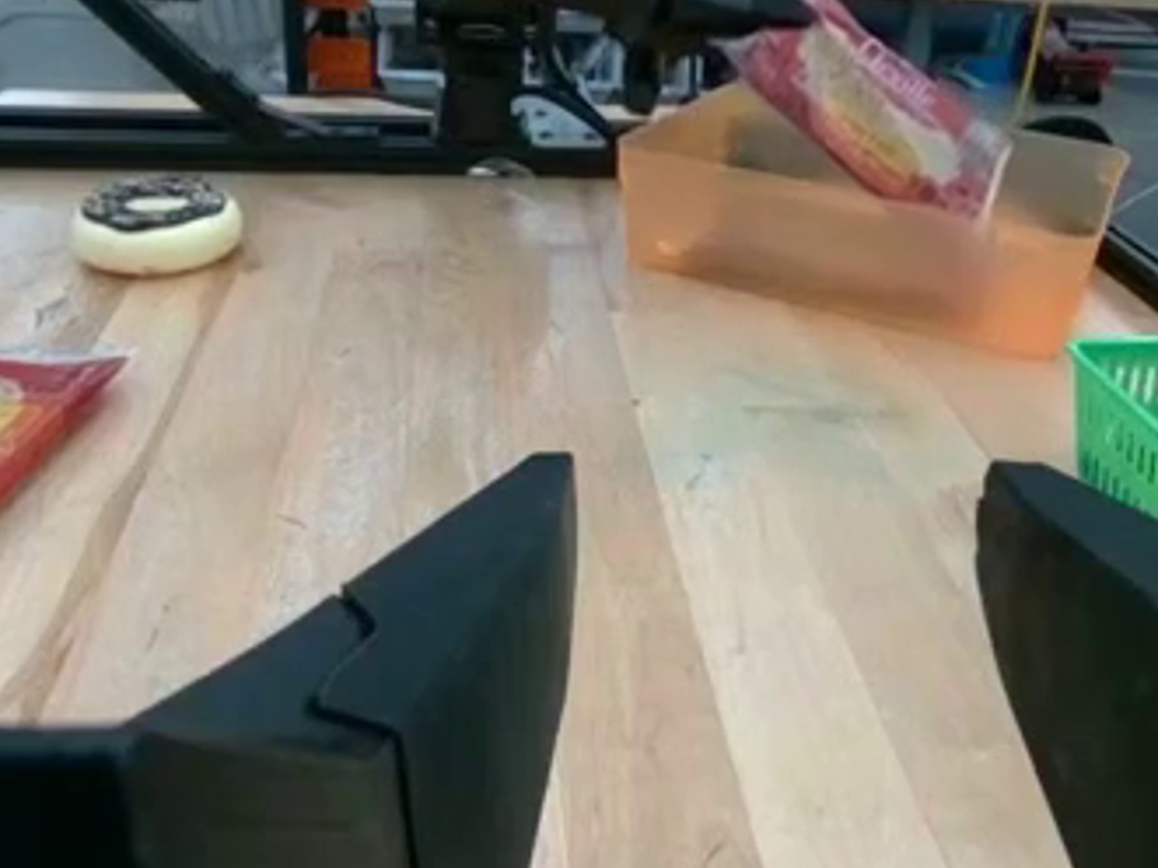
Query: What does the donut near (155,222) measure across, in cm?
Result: 8.0 centimetres
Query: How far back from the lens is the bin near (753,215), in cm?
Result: 58.7 centimetres
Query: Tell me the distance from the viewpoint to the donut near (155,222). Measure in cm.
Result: 58.5 centimetres
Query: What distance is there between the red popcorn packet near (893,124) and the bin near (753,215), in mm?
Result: 85 millimetres
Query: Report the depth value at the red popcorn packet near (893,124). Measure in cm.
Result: 57.7 centimetres
